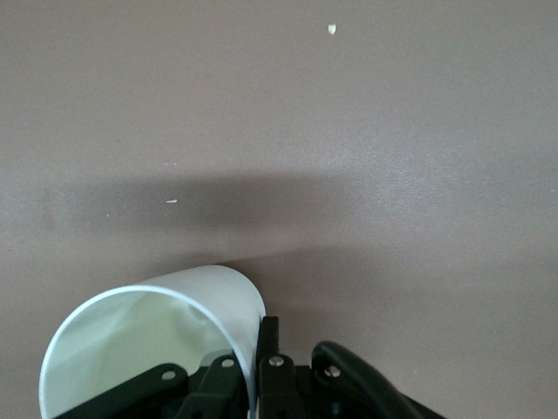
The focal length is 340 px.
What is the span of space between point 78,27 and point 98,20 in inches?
0.51

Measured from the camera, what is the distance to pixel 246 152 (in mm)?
185

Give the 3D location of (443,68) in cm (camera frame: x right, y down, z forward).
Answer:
(8.5, -7.5, 17.5)

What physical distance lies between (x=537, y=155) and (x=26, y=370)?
31.2 cm

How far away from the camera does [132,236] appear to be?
0.629 feet

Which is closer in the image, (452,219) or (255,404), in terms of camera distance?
(255,404)

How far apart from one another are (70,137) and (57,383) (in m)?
0.131

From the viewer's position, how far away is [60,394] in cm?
13.1

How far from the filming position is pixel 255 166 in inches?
7.28

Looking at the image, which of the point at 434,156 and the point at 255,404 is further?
the point at 434,156

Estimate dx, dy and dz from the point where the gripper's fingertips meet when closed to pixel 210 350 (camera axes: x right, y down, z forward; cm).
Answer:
(-3.1, 2.3, 3.6)

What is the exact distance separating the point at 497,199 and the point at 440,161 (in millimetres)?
35

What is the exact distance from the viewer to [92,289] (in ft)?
0.640

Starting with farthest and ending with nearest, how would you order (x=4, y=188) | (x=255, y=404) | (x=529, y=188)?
(x=4, y=188), (x=529, y=188), (x=255, y=404)

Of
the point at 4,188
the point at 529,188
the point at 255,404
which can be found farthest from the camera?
the point at 4,188

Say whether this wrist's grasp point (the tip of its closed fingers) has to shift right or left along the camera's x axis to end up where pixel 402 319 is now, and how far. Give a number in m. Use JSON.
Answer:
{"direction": "right", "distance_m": 0.077}

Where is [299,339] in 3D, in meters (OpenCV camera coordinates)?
(0.010, 0.071, 0.187)

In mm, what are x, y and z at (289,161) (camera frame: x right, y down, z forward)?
(5, -27, 184)

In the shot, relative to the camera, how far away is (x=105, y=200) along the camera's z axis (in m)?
0.192

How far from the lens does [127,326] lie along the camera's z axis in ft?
0.548

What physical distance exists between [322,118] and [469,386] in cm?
16.5

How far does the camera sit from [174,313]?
0.196 m

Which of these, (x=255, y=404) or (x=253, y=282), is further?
(x=253, y=282)

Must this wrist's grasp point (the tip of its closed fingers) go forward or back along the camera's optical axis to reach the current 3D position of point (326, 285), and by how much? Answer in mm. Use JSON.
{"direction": "forward", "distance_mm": 21}

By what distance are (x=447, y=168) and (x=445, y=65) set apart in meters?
0.054

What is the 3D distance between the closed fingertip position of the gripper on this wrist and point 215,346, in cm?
4.9

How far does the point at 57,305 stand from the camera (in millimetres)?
197
